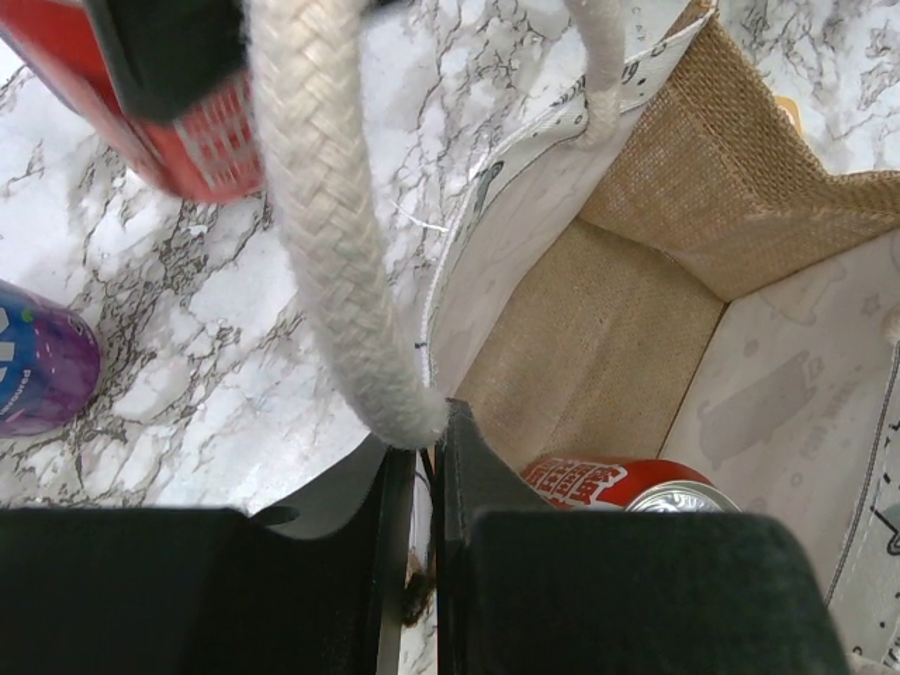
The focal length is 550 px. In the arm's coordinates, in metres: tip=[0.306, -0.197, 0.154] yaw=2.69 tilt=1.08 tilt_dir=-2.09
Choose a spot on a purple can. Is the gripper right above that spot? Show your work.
Purple can: pixel (48, 348)
Going straight down, the gripper lands at: (405, 435)
Offset right in the image ≈ -0.145 m
Offset up in the image ≈ 0.031 m
Image right, in the arm's axes = (cos(yaw), sin(yaw)) = (cos(2.69), sin(2.69)) = (-0.900, 0.436)
Image up, in the arm's axes = (-sin(yaw), cos(yaw)) = (-0.436, -0.900)
Move = offset right * image right + offset up * image up = -0.145 * (-0.900, 0.436) + 0.031 * (-0.436, -0.900) = (0.117, -0.091) m
Goal = tip + move = (0.306, -0.197) + (0.117, -0.091) = (0.423, -0.288) m
Length of the move = sqrt(0.117^2 + (-0.091)^2) = 0.148 m
Lined up (within 0.02 m)? 0.148 >= 0.02, so no
